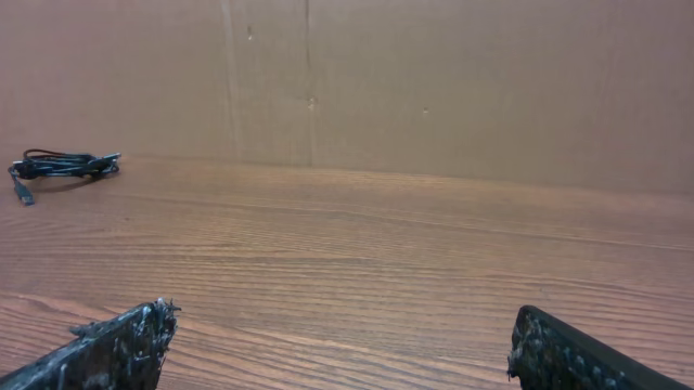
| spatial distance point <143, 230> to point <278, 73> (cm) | 31.9 |
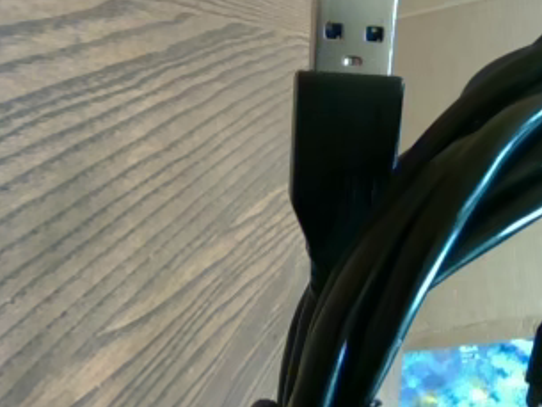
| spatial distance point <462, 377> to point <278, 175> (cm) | 80.8 |
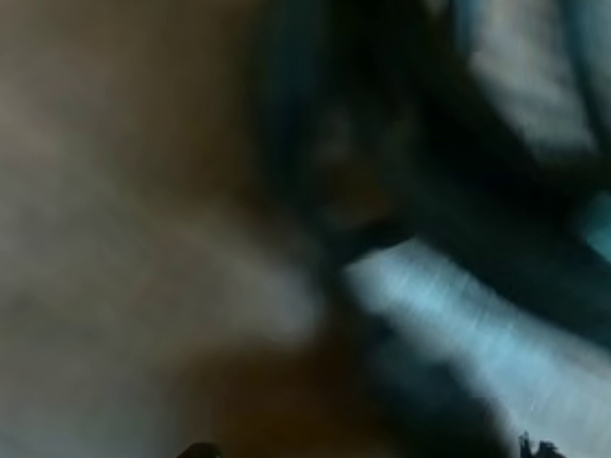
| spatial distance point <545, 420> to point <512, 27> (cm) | 6.0 |
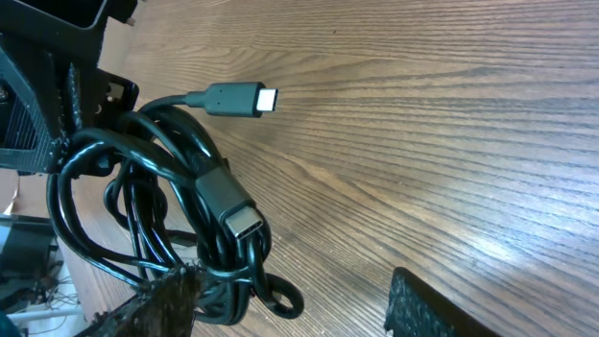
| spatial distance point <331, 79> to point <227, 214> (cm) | 26.9 |
